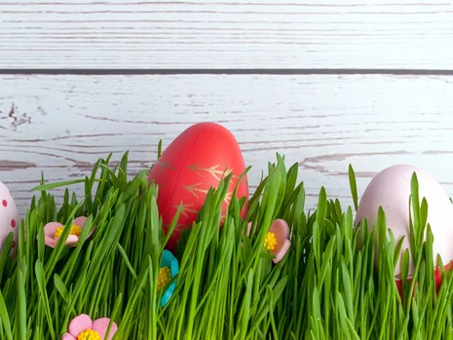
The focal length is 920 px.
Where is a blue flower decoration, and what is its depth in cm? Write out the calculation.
Pixel: (173, 273)
Edges: (164, 306), (169, 251)
Size in the image = sqrt((169 - 164)^2 + (306 - 251)^2) = 55 px
True size ≈ 2.3 cm
Distance from the camera = focal length * true size / size in the image = 920 * 2.3 / 55 = 38.5 cm
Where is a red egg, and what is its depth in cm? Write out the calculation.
Pixel: (196, 173)
Edges: (167, 247), (226, 129)
Size in the image = sqrt((226 - 167)^2 + (247 - 129)^2) = 132 px
True size ≈ 5.8 cm
Distance from the camera = focal length * true size / size in the image = 920 * 5.8 / 132 = 40.4 cm
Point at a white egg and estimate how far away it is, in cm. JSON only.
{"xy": [399, 210], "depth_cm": 39.7}
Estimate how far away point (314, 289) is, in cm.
37.3
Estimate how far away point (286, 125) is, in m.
0.490
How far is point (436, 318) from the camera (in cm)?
38.1
